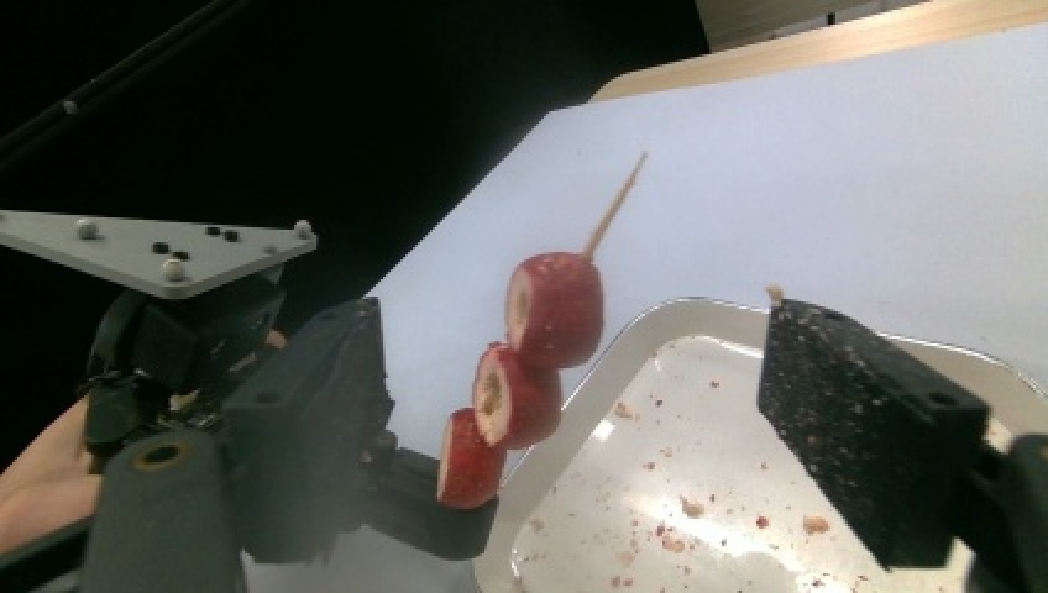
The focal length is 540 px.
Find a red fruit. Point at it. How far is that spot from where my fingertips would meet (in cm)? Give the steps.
Where the fingertips would meet: at (565, 327), depth ≈ 11.2 cm
Red fruit: at (470, 460), depth ≈ 15.4 cm
Ahead = object depth − fingertip depth = 15.4 − 11.2 = 4.2 cm
Right of the fingertips ≈ -2.4 cm
Down from the fingertips ≈ 4.1 cm
Total distance = √(ahead² + right² + down²) = √(4.2² + (-2.4)² + 4.1²) = 6.3 cm
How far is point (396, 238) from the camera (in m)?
1.122
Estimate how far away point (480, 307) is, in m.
0.376
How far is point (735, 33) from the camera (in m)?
1.380
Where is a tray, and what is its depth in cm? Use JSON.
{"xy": [663, 500], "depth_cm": 19.5}
